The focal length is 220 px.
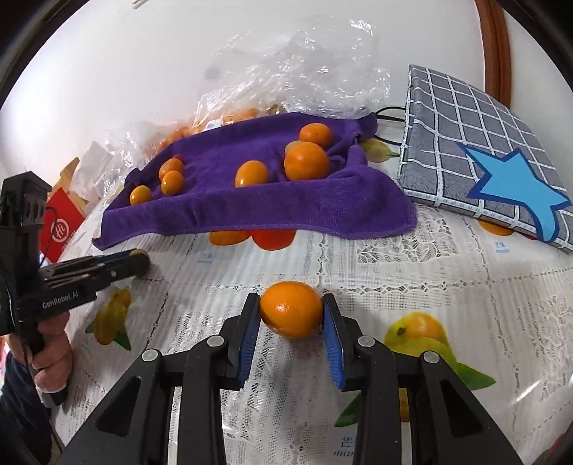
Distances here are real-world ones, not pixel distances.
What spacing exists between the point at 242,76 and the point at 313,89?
18.9cm

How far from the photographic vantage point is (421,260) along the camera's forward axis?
0.13 m

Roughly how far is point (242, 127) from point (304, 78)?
0.14 m

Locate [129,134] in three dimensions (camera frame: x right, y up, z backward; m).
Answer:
(-0.335, 0.226, -0.323)

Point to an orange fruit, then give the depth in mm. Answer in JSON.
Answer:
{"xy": [291, 308], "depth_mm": 99}

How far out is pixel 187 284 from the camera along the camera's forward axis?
0.536 ft

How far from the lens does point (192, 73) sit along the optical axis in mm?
387

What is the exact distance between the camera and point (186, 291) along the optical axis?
0.16m

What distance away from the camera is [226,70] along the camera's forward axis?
0.35m

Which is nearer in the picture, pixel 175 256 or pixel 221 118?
pixel 175 256

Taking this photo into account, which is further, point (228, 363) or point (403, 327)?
point (403, 327)

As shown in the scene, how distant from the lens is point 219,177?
0.26 m

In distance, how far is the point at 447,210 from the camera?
15.3cm

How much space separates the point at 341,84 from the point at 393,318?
0.32 meters

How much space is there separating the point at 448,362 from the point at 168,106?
72.3cm

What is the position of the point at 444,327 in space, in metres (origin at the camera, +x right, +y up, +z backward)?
(0.089, -0.049, -0.099)

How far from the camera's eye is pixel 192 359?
6.2 centimetres

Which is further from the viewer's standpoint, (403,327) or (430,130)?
(430,130)
